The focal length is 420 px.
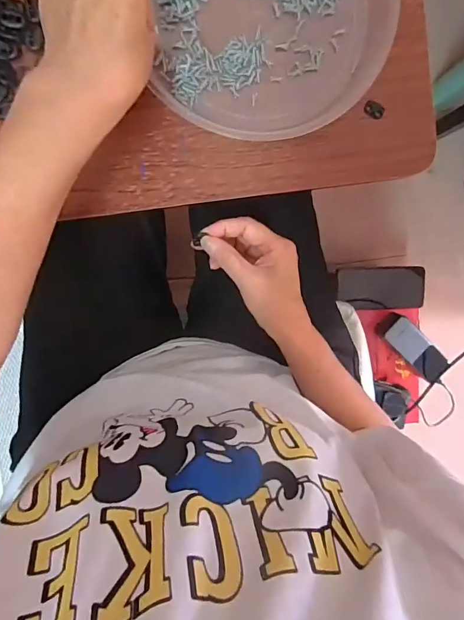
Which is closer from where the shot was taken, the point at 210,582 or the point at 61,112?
the point at 210,582

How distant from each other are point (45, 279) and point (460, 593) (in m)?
0.408

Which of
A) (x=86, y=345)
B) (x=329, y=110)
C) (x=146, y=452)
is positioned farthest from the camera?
(x=86, y=345)

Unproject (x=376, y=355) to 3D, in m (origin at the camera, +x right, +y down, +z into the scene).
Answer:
(0.267, 0.081, 0.758)

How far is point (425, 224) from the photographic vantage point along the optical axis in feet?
3.036

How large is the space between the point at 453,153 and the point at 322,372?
739 mm

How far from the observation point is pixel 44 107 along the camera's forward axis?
26.5cm

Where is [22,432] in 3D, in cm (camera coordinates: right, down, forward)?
(-23.1, 13.6, 50.0)

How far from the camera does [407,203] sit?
88.3 centimetres

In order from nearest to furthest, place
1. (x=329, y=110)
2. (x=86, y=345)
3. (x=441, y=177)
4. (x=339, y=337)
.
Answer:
1. (x=329, y=110)
2. (x=86, y=345)
3. (x=339, y=337)
4. (x=441, y=177)

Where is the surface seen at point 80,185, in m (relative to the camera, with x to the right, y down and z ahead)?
(-0.132, -0.110, 0.379)

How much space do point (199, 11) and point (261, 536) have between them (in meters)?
0.411

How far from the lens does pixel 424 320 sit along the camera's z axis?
1013 millimetres

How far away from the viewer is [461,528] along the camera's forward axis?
241 mm

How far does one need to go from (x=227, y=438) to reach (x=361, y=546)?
10.7 centimetres

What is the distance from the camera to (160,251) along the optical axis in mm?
522

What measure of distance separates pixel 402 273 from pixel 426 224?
0.621 feet

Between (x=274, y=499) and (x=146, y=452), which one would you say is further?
(x=146, y=452)

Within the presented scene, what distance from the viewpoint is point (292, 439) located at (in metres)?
0.298

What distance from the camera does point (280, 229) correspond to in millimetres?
514

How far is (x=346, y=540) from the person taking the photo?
0.239m

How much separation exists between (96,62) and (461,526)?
35.6 centimetres

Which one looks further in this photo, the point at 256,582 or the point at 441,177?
the point at 441,177
